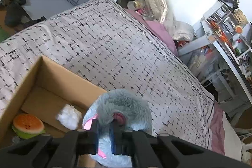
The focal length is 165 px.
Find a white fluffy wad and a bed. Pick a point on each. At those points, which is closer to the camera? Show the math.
White fluffy wad: pixel (69, 115), depth ≈ 30.5 cm
Bed: pixel (107, 51), depth ≈ 51.7 cm
Depths: 30.5 < 51.7
Closer to the camera: white fluffy wad
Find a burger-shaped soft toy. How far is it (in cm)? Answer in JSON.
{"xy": [27, 124], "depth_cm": 25.6}
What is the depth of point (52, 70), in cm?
29.1
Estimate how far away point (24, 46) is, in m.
0.360
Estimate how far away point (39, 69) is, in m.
0.295
